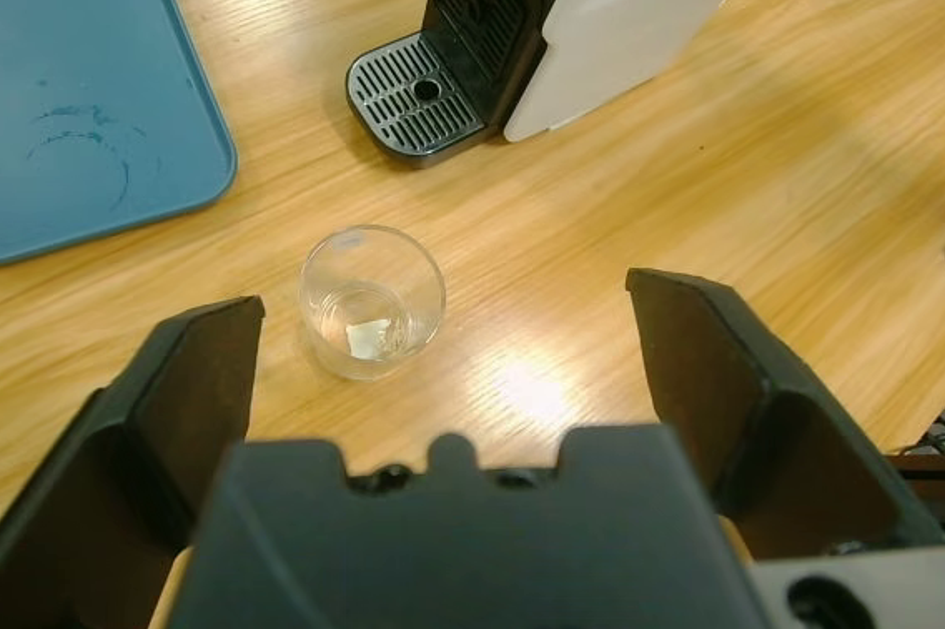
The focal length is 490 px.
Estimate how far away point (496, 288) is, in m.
0.35
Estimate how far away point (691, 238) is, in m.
0.40
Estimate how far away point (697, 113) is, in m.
0.43
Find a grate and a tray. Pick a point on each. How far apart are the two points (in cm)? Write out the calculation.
Grate: at (405, 95), depth ≈ 33.6 cm
Tray: at (62, 118), depth ≈ 30.3 cm
Difference in the image plane ≈ 21.2 cm
Depth difference = 33.6 − 30.3 = 3.3 cm
Distance = √(difference in the image plane² + depth difference²) = √(21.2² + 3.3²) = 21.5 cm
